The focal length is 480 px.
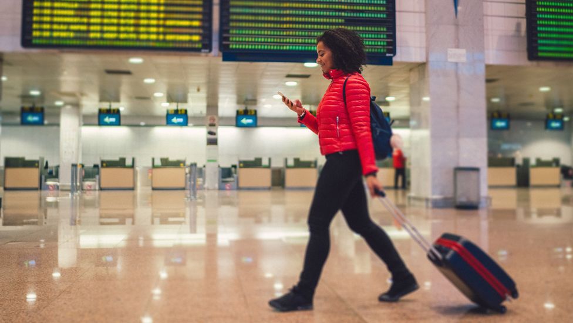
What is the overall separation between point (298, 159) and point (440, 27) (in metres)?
13.4

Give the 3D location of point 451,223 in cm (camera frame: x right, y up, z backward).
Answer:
(253, -95, -736)

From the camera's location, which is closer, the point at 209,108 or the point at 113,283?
the point at 113,283

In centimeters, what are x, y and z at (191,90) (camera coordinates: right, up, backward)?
(-318, 235, -1594)

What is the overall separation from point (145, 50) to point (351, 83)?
271 inches

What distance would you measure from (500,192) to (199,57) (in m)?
13.3

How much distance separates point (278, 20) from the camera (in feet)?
28.3

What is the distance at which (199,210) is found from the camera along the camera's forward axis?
31.7ft

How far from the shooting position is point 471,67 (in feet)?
34.3

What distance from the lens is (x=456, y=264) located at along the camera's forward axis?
2723mm

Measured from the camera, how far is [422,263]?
13.9 feet

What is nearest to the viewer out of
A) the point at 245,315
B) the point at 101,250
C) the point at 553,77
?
the point at 245,315

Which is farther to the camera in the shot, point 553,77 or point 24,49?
point 553,77

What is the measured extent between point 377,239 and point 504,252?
7.68 ft

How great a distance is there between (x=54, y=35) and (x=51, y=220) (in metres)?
3.32

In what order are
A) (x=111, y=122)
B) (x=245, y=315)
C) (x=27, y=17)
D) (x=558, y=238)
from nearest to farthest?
(x=245, y=315) → (x=558, y=238) → (x=27, y=17) → (x=111, y=122)

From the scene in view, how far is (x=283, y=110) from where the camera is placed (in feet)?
76.5

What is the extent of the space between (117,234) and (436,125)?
7250 mm

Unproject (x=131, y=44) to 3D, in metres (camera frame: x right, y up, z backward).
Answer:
(-2.83, 2.13, -8.73)

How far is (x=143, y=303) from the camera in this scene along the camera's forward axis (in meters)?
2.91

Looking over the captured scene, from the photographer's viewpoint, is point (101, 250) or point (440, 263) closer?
point (440, 263)

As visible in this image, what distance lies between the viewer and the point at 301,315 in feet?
9.05

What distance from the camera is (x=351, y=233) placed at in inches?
246
